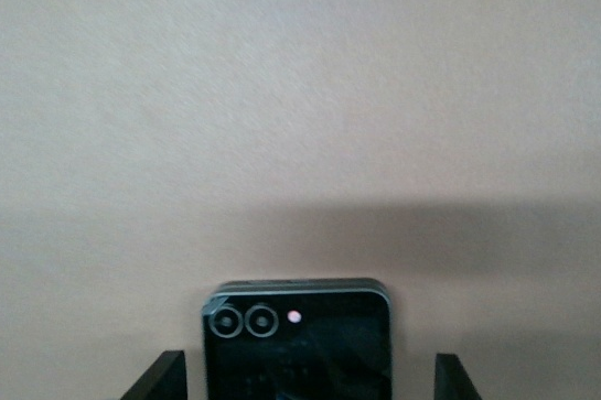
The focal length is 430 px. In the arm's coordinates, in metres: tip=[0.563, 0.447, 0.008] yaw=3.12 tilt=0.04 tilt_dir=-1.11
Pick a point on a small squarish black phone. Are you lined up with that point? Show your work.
Small squarish black phone: at (298, 378)
Going straight down, the gripper lands at: (314, 364)
Offset right in the picture ≈ -0.006 m
Offset up in the picture ≈ -0.005 m
Picture right, in the arm's axes = (cos(yaw), sin(yaw)) = (cos(3.12), sin(3.12)) = (-1.000, 0.022)
Picture up, in the arm's axes = (-sin(yaw), cos(yaw)) = (-0.022, -1.000)
Move = offset right × picture right + offset up × picture up = -0.006 × (-1.000, 0.022) + (-0.005) × (-0.022, -1.000) = (0.006, 0.005) m
Goal = tip + move = (0.563, 0.447) + (0.006, 0.005) = (0.569, 0.452) m
Distance to move = √(0.006² + 0.005²) = 0.008 m
Lined up (within 0.02 m)? 0.008 < 0.02, so yes
